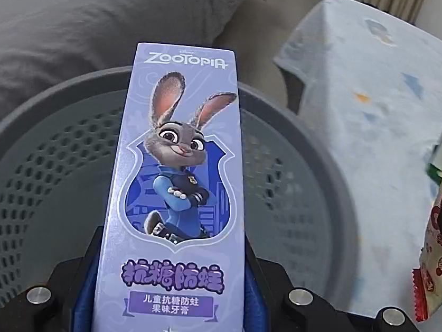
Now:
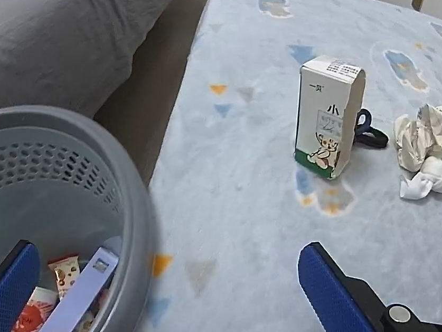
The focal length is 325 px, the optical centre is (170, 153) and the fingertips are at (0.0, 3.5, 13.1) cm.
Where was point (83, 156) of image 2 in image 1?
[254, 134]
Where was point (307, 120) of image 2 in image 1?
out of view
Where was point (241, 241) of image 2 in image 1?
[402, 232]
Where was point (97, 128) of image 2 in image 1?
[283, 109]
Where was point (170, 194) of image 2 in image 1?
[352, 183]
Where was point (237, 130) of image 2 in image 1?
[385, 138]
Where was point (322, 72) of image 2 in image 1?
out of view
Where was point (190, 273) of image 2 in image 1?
[376, 257]
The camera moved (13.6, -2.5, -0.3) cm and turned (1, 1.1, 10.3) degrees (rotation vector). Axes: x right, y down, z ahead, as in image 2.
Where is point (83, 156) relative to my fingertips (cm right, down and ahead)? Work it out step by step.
Same point in image 1: (254, 134)
Lens distortion: small
Corrected for the turn = (254, 134) rotated by (-1, -1.1, -10.3) degrees = (243, 126)
Shift in x = 243 - 83 = 160 px
Pixels from centre = 243 - 170 = 73 px
Depth = (focal length × move right - pixels from centre × move ahead) / shift = (325 × 13.6 - 73 × (-0.3)) / 160 = (4420 - (-21.9)) / 160 = 4441.9 / 160 = 27.8 cm
Right of the camera ≈ -7.6 cm
Down from the camera ≈ 0.3 cm
From the fingertips = (right, down, depth) - fingertips = (-7.6, 0.3, 27.8) - (0.0, 3.5, 13.1) = (-7.6, -3.2, 14.7) cm
Between the fingers? no
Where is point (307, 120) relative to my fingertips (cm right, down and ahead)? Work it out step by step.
Same point in image 1: out of view, so can't triangulate
Depth ≈ 21.3 cm
Right of the camera ≈ 9.6 cm
Down from the camera ≈ -2.3 cm
From the fingertips = (right, down, depth) - fingertips = (9.6, -2.3, 21.3) - (0.0, 3.5, 13.1) = (9.6, -5.8, 8.2) cm
Between the fingers? no
